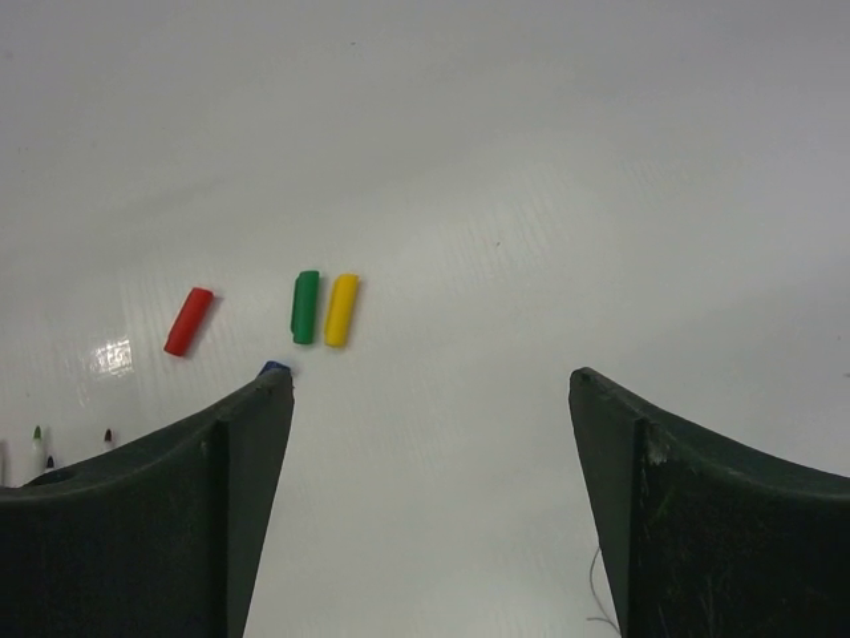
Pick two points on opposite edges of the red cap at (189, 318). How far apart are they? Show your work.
Physical size ≈ 4.1 cm
Opposite edges: (172, 354), (205, 288)
Size in pixels = √((205 − 172)² + (354 − 288)²) = 74 px
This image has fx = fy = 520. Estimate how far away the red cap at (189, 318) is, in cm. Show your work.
Distance from the camera = focal length × physical size / size in pixels = 520 × 4.1 / 74 = 28.8 cm
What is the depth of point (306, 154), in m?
0.321
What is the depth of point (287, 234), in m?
0.312
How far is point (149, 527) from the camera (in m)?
0.075
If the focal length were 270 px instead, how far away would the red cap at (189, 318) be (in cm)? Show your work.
Distance from the camera = focal length × physical size / size in pixels = 270 × 4.1 / 74 = 15.0 cm
